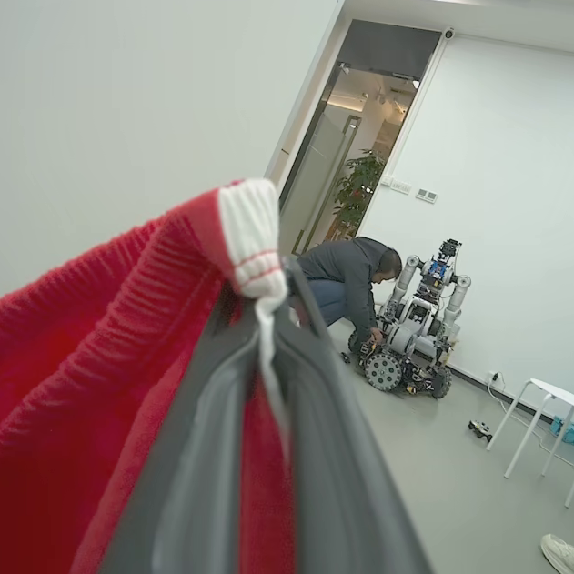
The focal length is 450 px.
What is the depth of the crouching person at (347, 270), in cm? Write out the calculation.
True size ≈ 55.6 cm
Endpoints: (335, 322), (355, 238)
Size in pixels = √((355 - 335)² + (322 - 238)²) = 86 px
Distance from the camera = focal length · true size / size in pixels = 450 · 55.6 / 86 = 290.9 cm
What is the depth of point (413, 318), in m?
3.032
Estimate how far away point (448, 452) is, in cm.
221.4
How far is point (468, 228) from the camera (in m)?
3.866
